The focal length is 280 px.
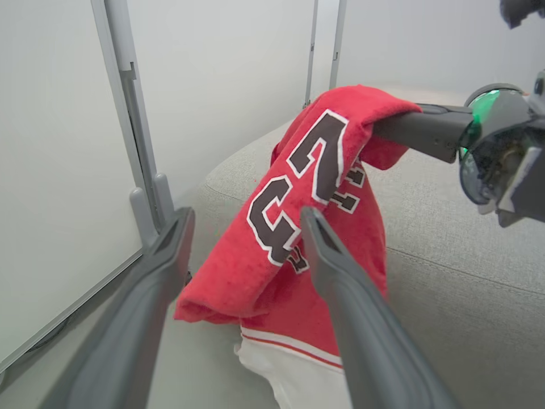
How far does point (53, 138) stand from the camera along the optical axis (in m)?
0.433

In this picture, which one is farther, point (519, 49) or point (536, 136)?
point (519, 49)

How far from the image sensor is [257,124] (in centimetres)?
110.0

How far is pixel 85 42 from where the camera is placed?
1.442 feet

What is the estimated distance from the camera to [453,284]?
0.305 m

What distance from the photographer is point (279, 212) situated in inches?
6.77

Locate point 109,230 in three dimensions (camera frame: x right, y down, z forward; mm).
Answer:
(-355, 56, 584)

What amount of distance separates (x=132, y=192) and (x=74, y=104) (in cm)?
22.1

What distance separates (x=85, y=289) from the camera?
0.563 m

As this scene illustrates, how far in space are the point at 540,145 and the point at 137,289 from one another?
0.508 ft

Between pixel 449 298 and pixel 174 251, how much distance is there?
321mm

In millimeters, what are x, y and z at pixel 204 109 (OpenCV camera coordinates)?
(-197, -271, 780)

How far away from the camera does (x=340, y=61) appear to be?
4.618ft

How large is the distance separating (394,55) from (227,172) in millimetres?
1121

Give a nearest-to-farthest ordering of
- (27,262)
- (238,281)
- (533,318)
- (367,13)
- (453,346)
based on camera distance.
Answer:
(238,281), (533,318), (453,346), (27,262), (367,13)

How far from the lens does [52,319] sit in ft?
1.677

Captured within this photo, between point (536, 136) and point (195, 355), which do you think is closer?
point (536, 136)
